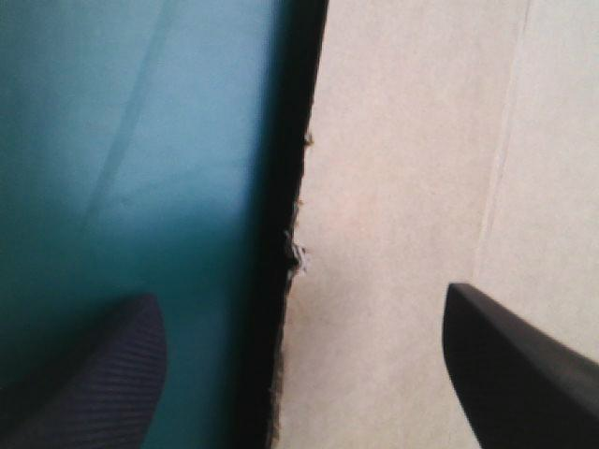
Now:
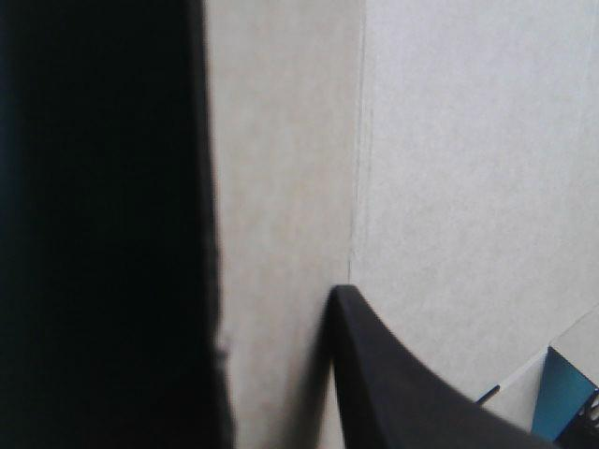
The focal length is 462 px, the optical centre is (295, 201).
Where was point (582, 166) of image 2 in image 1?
out of view
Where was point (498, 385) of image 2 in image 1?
hidden
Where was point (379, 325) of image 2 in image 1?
on the gripper
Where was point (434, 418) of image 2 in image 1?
on the gripper
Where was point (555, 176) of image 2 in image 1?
out of view
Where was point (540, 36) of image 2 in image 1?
out of view
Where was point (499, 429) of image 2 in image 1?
on the gripper
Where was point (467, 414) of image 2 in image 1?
on the gripper
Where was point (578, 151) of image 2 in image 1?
out of view
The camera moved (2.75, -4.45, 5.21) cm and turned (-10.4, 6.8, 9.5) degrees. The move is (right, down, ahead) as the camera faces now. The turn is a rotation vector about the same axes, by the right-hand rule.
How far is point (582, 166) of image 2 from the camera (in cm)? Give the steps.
In image 1: out of view, so can't triangulate
Depth: about 25.8 cm
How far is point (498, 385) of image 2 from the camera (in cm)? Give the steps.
In image 1: hidden, so can't triangulate
Depth: about 24.7 cm
